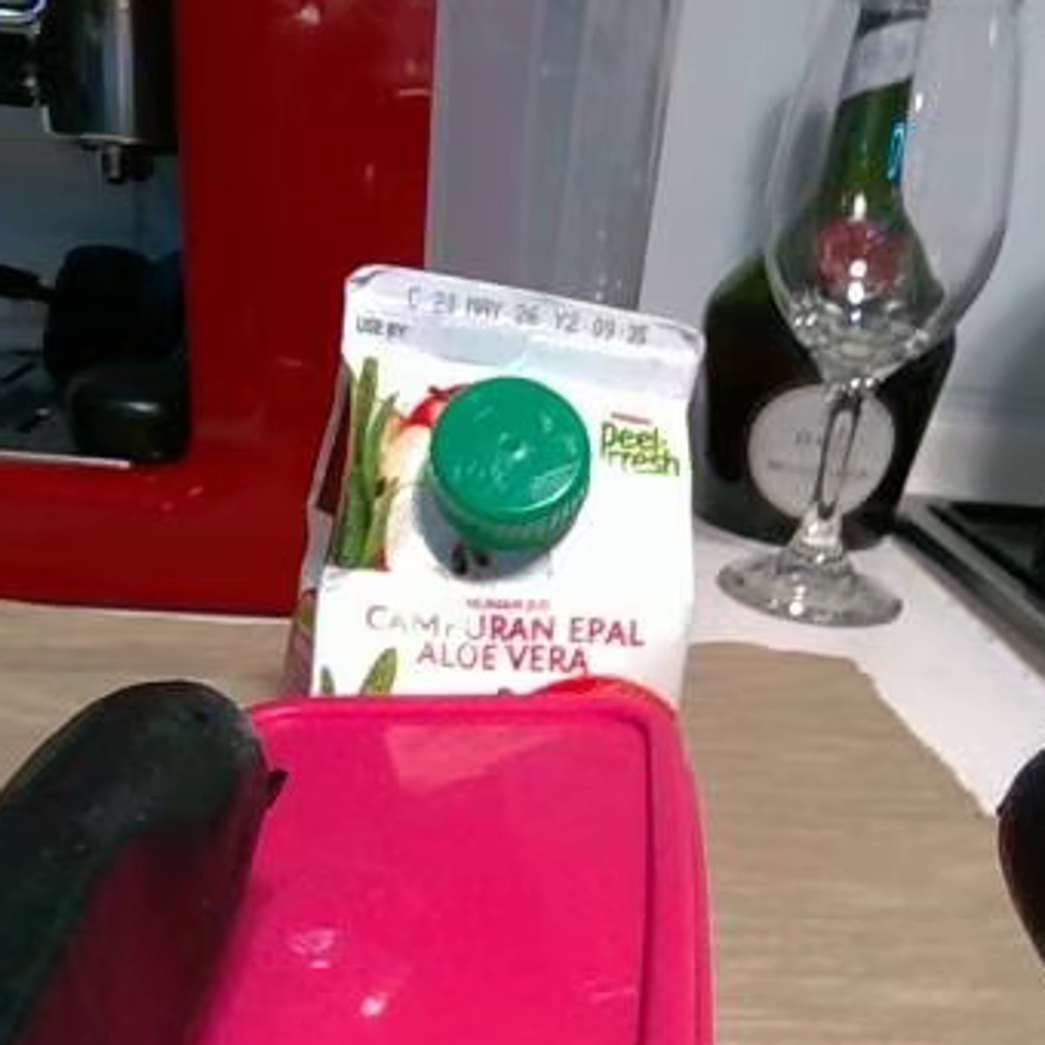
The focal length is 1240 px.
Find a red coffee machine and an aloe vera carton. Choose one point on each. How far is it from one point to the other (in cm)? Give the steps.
Red coffee machine: pixel (149, 272), depth ≈ 51.1 cm
Aloe vera carton: pixel (496, 533), depth ≈ 21.4 cm
Gap in the image plane ≈ 20.8 cm
Depth gap = 51.1 − 21.4 = 29.7 cm
Total distance = √(gap in the image plane² + depth gap²) = √(20.8² + 29.7²) = 36.3 cm
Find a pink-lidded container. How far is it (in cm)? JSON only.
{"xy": [453, 1009], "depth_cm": 10.5}
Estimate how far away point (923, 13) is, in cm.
38.0
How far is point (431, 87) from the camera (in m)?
0.326
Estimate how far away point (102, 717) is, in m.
0.089
